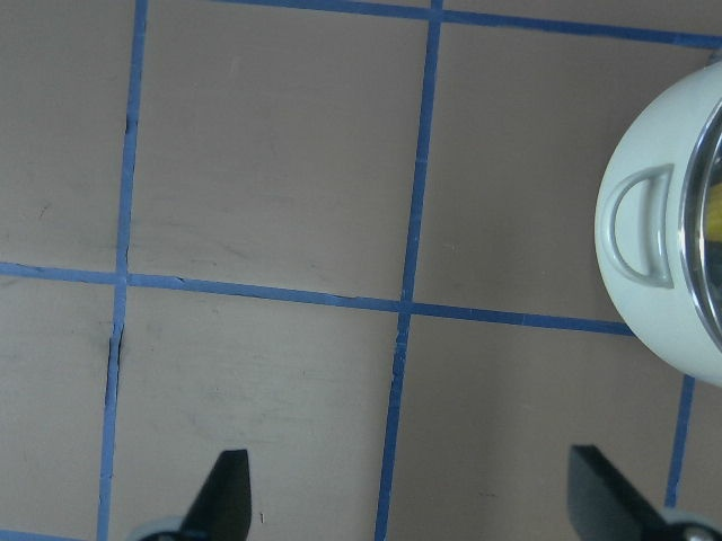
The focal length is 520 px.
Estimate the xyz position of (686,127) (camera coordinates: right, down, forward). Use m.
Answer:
(0.186, -0.083, 0.302)

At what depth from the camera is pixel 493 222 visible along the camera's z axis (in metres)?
0.426

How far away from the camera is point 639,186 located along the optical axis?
317mm

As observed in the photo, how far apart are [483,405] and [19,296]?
0.401 metres

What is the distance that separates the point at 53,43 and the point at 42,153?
91mm

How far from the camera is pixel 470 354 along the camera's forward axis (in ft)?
1.421

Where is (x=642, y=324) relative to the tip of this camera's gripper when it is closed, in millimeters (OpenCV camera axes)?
(177, -21, 196)

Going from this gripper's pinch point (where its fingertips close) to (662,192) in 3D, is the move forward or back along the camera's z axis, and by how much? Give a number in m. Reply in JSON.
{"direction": "forward", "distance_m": 0.142}

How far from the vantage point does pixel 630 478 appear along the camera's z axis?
0.436 meters

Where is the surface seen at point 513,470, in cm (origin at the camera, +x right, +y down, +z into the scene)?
(12.4, 16.9, 43.8)

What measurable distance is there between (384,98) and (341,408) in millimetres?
259

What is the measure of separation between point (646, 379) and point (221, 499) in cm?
41.1

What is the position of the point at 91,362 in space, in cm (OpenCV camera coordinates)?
(-23.3, 7.9, 44.2)

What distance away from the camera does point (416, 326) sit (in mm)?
433

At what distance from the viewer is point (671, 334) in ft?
1.078

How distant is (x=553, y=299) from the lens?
0.429 metres

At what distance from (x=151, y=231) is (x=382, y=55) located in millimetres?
239

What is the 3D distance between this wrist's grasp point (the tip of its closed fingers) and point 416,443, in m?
0.294

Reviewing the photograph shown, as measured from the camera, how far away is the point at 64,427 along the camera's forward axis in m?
0.446

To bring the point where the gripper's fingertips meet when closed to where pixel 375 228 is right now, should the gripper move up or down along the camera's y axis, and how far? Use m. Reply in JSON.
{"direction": "up", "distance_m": 0.093}

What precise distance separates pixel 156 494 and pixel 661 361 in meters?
0.441

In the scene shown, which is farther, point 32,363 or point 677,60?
point 32,363

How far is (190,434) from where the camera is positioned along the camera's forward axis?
0.444 m
